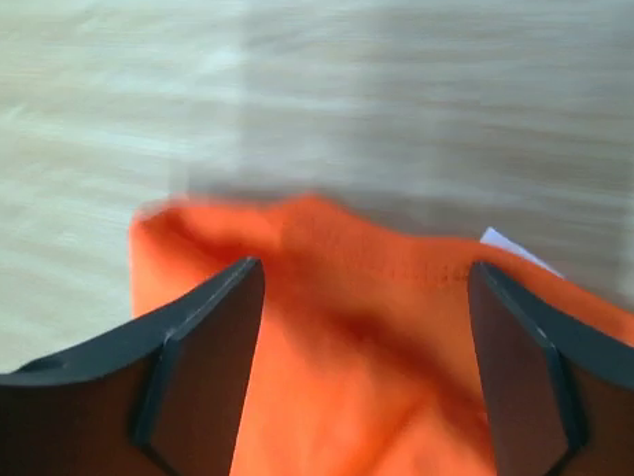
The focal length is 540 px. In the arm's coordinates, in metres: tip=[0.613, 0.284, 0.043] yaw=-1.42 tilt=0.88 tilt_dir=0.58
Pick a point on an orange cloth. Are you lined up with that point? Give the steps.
Orange cloth: pixel (365, 436)
Going straight down, the gripper lands at: (383, 260)
Error right in the image ≈ -0.004 m
Error up in the image ≈ -0.056 m
Image right, in the arm's axes = (cos(yaw), sin(yaw)) = (cos(-1.42), sin(-1.42)) = (0.150, -0.989)
Image up, in the arm's axes = (-sin(yaw), cos(yaw)) = (0.989, 0.150)
Move = error right × image right + error up × image up = -0.004 × (0.150, -0.989) + (-0.056) × (0.989, 0.150) = (-0.056, -0.004) m
Target = tip + move = (0.613, 0.284) + (-0.056, -0.004) = (0.557, 0.280) m
Distance to move = √((-0.056)² + (-0.004)²) = 0.056 m
Lined up (within 0.02 m)? 0.056 ≥ 0.02, so no
